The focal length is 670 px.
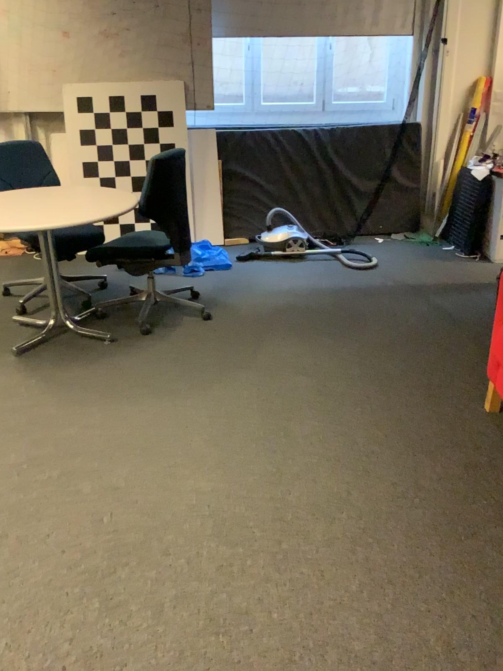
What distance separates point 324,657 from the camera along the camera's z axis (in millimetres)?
1755

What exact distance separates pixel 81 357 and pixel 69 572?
1594 mm

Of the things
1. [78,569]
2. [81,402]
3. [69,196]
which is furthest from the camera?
[69,196]

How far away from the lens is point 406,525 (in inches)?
88.1

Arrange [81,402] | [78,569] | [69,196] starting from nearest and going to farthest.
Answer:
[78,569]
[81,402]
[69,196]

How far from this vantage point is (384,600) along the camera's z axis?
193 cm

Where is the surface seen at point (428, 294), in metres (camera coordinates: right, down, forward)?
(1.14, -0.26, 4.30)

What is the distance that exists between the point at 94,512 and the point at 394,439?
1203 mm

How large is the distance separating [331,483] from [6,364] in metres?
1.87

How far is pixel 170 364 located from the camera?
3.40 meters

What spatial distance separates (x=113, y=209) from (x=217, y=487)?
1724 millimetres

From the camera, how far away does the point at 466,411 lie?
293 centimetres

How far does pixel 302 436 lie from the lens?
2761 mm

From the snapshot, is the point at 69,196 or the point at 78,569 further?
the point at 69,196

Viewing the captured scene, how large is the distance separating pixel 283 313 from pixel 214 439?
1.43 metres

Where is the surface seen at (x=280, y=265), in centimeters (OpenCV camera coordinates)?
(21, -50, 486)

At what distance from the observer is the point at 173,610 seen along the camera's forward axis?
6.26 feet

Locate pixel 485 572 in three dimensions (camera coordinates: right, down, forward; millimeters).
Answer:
(705, 712, 2028)

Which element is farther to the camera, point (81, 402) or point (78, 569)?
point (81, 402)

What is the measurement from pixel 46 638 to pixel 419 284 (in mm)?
3331

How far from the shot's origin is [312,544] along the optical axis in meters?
2.16

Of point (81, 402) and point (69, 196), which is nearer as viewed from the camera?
point (81, 402)

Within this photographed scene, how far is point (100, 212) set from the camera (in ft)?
11.5
